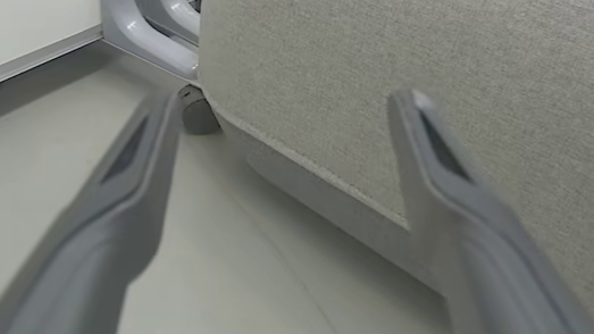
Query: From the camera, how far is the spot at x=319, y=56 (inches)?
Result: 15.7 inches
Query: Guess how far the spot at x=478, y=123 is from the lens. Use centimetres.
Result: 34.4 centimetres
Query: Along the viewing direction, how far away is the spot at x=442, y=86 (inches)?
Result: 13.7 inches
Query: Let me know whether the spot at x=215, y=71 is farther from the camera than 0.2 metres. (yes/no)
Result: yes
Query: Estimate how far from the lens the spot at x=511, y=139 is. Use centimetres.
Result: 33.5 centimetres
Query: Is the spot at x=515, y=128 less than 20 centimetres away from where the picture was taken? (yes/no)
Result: no
